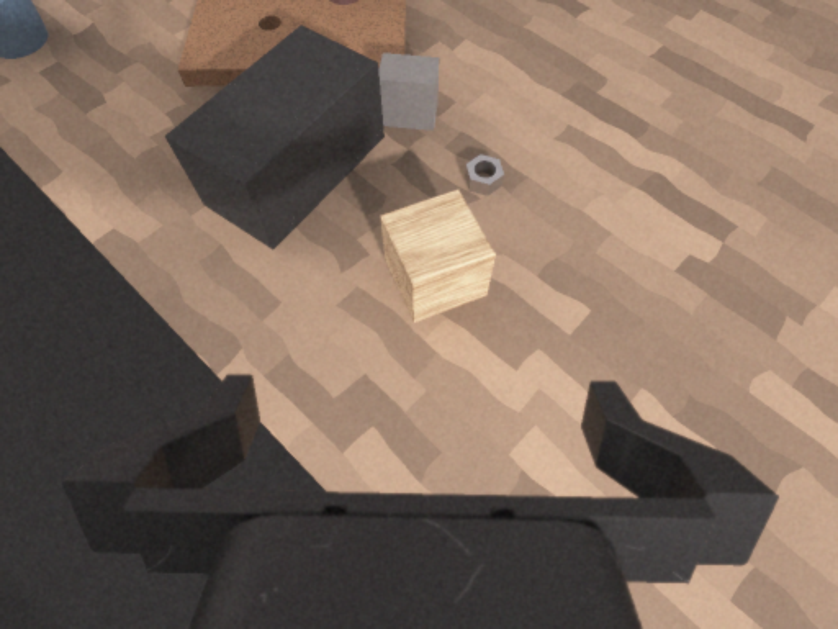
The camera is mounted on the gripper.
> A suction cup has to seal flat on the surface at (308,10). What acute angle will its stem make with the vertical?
roughly 0 deg
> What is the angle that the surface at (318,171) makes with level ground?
roughly 90 deg
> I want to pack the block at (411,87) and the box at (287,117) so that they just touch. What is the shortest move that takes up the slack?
roughly 0.009 m
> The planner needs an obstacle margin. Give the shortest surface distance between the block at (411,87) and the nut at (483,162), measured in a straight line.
roughly 0.052 m
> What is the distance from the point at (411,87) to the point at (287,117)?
roughly 0.106 m
